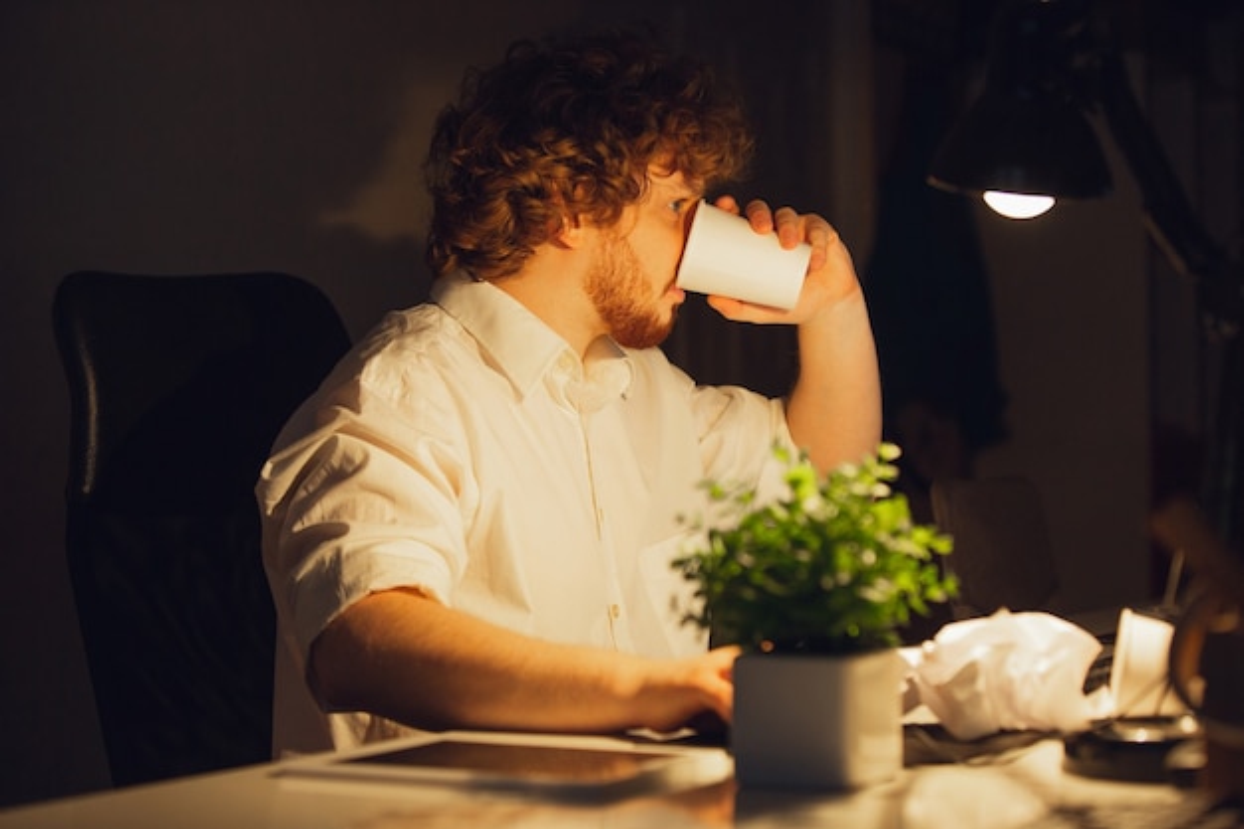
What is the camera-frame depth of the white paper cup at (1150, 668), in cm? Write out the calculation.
Edge pixels: (1129, 608), (1129, 716)
Real size parallel to the image plane ≈ 7.0 cm
Size in pixels = 716 - 608 = 108 px
Focal length ≈ 2630 px
Distance from the camera = focal length · real size / size in pixels = 2630 · 7.0 / 108 = 170.5 cm
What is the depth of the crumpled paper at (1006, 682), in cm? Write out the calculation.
Edge pixels: (906, 675), (1095, 658)
Real size parallel to the image plane ≈ 12.1 cm
Size in pixels = √((1095 - 906)² + (675 - 658)²) = 190 px
Distance from the camera = focal length · real size / size in pixels = 2630 · 12.1 / 190 = 167.5 cm
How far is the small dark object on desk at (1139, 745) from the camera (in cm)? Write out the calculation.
Edge pixels: (1065, 736), (1198, 736)
Real size parallel to the image plane ≈ 7.6 cm
Size in pixels = 1198 - 1065 = 133 px
Distance from the camera = focal length · real size / size in pixels = 2630 · 7.6 / 133 = 150.3 cm
